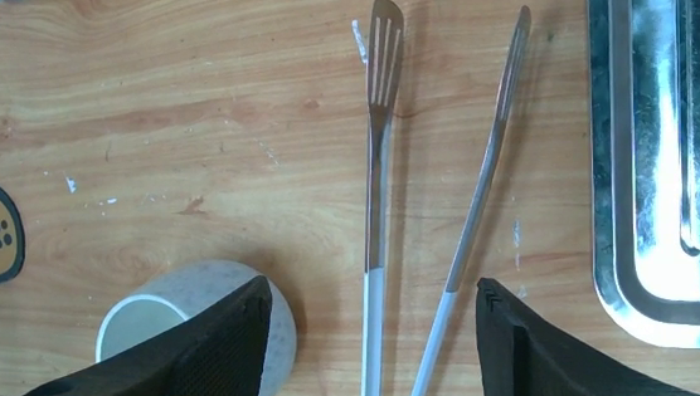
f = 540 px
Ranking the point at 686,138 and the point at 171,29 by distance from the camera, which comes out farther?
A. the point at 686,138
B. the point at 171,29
B
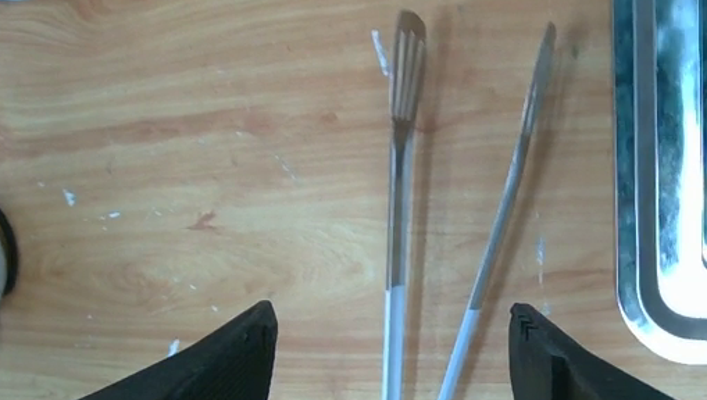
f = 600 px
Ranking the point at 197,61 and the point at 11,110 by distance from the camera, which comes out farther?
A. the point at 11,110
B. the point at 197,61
A
